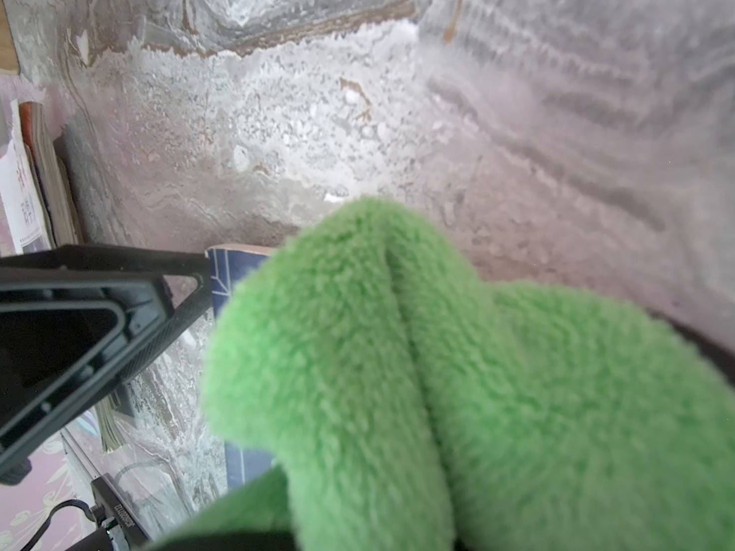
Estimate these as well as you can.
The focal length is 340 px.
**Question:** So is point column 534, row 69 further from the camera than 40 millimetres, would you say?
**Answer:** yes

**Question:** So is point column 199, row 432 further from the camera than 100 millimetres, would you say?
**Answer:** yes

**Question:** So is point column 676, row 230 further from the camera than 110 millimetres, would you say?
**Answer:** no

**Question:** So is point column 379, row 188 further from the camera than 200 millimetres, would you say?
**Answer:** no

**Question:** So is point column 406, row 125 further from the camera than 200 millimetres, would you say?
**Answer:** no

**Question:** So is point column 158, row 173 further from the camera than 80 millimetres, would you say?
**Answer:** yes

